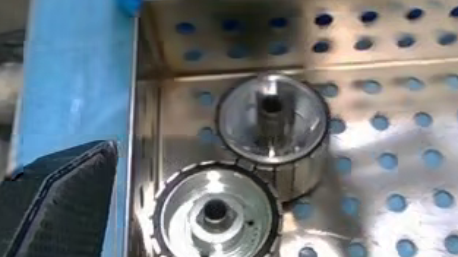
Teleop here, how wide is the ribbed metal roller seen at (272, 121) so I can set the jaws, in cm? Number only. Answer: 3.7
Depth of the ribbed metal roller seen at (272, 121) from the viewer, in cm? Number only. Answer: 16.3
